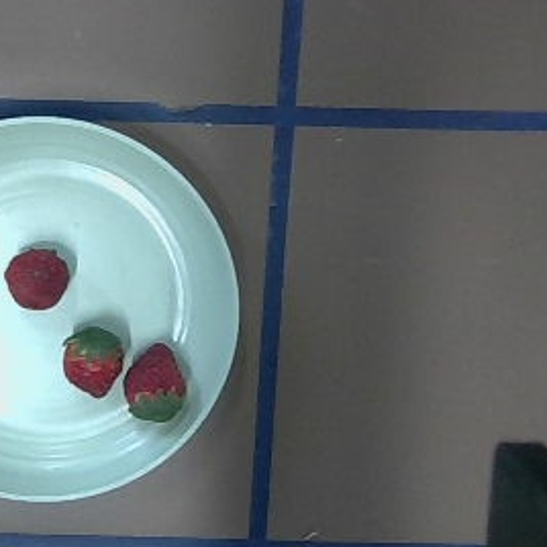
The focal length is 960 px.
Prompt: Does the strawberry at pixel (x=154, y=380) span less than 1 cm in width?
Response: no

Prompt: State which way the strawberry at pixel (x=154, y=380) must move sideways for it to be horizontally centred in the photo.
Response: right

